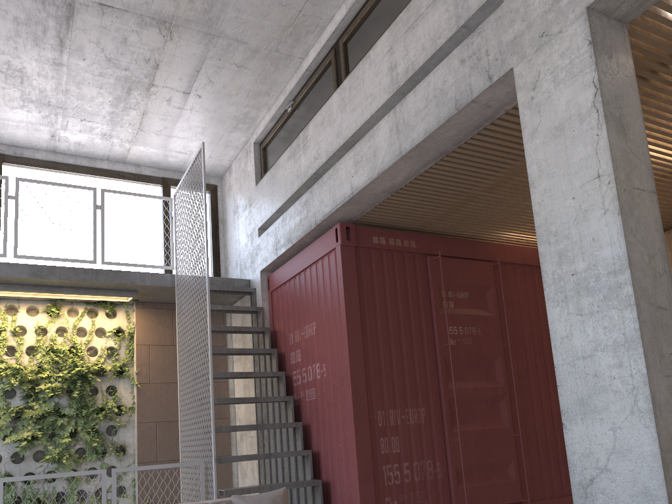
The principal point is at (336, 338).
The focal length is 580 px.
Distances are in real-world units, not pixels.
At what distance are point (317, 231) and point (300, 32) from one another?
6.43ft

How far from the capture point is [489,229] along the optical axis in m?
6.30

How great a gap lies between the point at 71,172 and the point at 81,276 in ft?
6.58

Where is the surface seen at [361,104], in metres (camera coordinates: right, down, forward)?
(0.22, -2.07, 5.06)

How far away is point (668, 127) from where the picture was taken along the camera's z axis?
4352mm

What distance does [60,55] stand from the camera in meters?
5.80

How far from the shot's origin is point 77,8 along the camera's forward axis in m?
5.21

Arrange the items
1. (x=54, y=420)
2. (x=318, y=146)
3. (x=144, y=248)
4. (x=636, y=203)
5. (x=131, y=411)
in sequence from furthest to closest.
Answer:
(x=144, y=248) → (x=131, y=411) → (x=54, y=420) → (x=318, y=146) → (x=636, y=203)

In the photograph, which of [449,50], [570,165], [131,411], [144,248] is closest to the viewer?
[570,165]

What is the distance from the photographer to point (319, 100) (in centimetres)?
602

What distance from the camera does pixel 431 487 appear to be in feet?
18.3

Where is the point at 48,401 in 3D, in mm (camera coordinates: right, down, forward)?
(-3496, 768, 6992)

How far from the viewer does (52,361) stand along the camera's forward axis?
7079 millimetres

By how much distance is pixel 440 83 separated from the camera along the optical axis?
4.08m

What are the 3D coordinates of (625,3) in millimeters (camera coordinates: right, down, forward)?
(1513, -1754, 3011)

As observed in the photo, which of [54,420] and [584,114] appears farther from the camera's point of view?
[54,420]

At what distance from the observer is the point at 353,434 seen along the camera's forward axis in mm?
5284

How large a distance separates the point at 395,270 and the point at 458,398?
4.81ft

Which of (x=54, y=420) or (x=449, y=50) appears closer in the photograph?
(x=449, y=50)

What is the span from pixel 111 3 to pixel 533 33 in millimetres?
3871

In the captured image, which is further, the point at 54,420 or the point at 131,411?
the point at 131,411

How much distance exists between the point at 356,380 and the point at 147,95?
410 centimetres

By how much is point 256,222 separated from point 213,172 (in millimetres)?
1730
